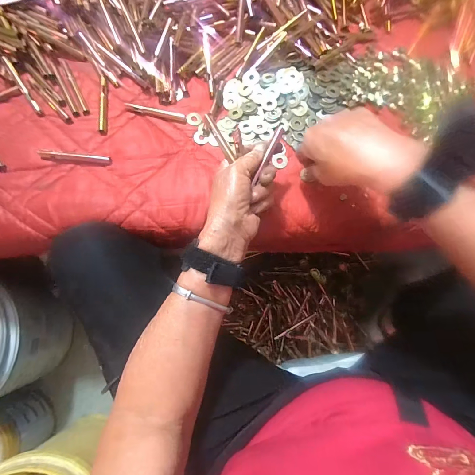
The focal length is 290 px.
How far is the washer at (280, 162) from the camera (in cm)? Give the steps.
Opposite edges: (271, 161), (288, 161)
True span ≈ 2.3 cm
Apparent span = 288 - 271 = 17 px
Distance = focal length · true span / apparent span = 290 · 2.3 / 17 = 39.2 cm
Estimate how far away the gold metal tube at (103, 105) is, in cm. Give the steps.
Opposite edges: (103, 76), (102, 135)
True span ≈ 8.4 cm
Apparent span = √((103 - 102)² + (135 - 76)²) = 59 px
Distance = focal length · true span / apparent span = 290 · 8.4 / 59 = 41.3 cm
